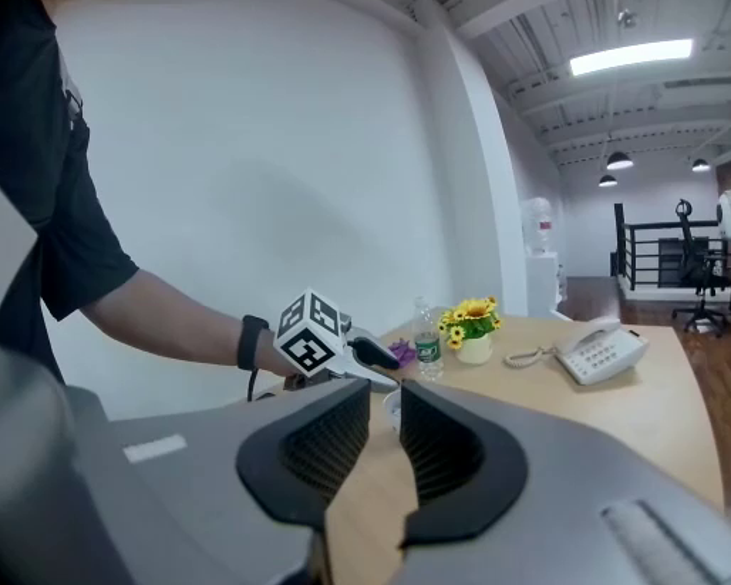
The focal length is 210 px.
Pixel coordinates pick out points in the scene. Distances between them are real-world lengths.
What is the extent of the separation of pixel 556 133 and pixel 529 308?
4.164m

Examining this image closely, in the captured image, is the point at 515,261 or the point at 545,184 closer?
the point at 515,261

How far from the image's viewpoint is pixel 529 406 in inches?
13.63

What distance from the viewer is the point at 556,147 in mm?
2897

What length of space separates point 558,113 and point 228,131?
181.83 inches

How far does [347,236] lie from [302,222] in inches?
7.10

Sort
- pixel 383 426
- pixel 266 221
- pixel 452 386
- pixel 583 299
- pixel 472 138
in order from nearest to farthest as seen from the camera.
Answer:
pixel 383 426 < pixel 452 386 < pixel 266 221 < pixel 472 138 < pixel 583 299

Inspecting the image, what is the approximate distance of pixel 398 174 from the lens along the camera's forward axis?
919 mm

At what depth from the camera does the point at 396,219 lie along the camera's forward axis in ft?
3.030

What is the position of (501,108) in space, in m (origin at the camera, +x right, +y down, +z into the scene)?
(1.615, -2.245, 1.791)

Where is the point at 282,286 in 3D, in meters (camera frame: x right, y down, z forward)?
(-0.268, -0.017, 0.678)

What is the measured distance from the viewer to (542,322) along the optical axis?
0.634m

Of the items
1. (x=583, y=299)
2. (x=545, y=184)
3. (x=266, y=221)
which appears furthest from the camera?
(x=545, y=184)

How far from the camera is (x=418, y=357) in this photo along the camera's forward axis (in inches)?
21.01

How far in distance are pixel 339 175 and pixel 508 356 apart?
83.8 centimetres

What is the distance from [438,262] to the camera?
1.110 metres

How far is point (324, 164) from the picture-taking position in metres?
0.720

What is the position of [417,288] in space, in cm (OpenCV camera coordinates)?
(25.2, -2.0, 102.4)

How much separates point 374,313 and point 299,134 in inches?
29.45

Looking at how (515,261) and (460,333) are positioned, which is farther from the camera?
(515,261)

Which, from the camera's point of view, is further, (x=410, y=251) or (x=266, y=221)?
(x=410, y=251)

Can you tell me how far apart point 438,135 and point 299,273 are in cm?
115.8

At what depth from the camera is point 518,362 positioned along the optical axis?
18.87 inches
